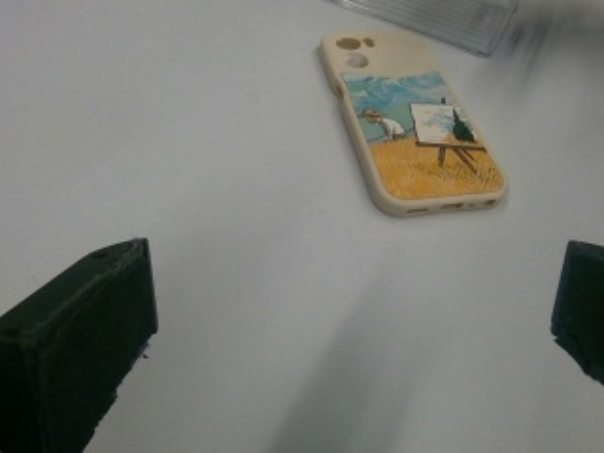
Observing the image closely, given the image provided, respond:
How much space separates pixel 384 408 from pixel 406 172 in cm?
12.4

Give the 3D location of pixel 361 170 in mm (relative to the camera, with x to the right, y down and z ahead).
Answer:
(35, -33, 243)

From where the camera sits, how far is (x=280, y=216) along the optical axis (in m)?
0.219

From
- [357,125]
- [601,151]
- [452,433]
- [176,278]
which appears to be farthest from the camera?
[601,151]

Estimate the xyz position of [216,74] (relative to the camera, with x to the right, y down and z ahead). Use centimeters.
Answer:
(-5.9, -10.5, 28.4)

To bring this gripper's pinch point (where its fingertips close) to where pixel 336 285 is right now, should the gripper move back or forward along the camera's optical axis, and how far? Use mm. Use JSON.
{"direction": "forward", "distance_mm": 84}

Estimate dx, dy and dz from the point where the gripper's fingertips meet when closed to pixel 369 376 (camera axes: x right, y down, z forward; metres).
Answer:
(0.015, 0.056, 0.060)

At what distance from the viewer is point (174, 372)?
0.168 metres

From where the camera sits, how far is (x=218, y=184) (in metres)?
0.228

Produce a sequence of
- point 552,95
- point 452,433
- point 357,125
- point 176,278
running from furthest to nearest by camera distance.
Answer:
1. point 552,95
2. point 357,125
3. point 176,278
4. point 452,433

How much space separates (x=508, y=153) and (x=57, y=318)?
0.894 ft

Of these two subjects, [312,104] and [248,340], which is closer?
[248,340]

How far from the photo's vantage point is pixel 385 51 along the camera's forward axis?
0.990 ft

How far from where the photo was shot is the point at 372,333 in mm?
185

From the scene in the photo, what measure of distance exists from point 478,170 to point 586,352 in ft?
0.570

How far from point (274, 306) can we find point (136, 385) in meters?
0.064

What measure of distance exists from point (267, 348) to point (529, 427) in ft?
0.376

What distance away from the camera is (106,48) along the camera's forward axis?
11.45 inches

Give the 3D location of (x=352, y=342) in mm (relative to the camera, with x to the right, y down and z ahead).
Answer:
(22, 52, 182)

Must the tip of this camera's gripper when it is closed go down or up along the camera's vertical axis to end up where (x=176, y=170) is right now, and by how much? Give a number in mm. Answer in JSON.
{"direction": "up", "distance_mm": 39}

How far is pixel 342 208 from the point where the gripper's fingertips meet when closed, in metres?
0.114

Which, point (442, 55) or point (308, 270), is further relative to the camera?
point (442, 55)

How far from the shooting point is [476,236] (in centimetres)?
22.2

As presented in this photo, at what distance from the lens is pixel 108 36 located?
299 mm

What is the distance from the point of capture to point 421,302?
0.641 feet

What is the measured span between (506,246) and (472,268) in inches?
1.10

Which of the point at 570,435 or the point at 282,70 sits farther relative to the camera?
the point at 282,70
